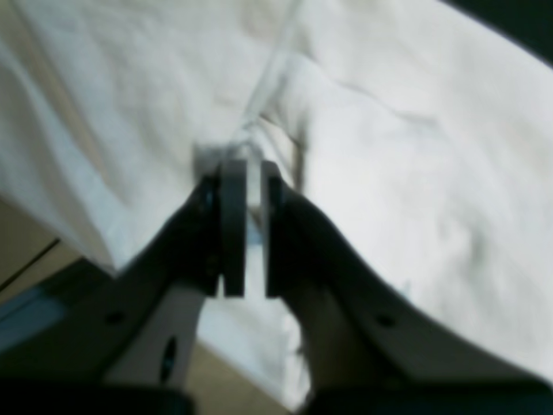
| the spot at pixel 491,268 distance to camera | 18.8 centimetres |
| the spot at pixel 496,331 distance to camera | 19.8 centimetres |
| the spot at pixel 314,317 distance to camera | 7.5 centimetres |
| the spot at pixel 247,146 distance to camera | 17.8 centimetres |
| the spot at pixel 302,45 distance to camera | 16.3 centimetres |
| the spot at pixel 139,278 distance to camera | 6.5 centimetres |
